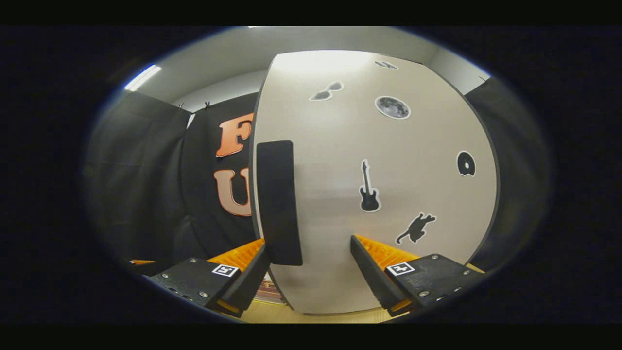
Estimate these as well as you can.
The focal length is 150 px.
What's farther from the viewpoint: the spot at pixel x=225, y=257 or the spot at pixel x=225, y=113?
the spot at pixel x=225, y=113
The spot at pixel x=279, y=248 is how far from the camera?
4.8 in
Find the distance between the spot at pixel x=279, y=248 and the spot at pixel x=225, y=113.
37.6 in
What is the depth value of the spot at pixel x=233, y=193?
26.0 in
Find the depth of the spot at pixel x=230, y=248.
32.0 in
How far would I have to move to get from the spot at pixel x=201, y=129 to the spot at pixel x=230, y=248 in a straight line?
38.3 in
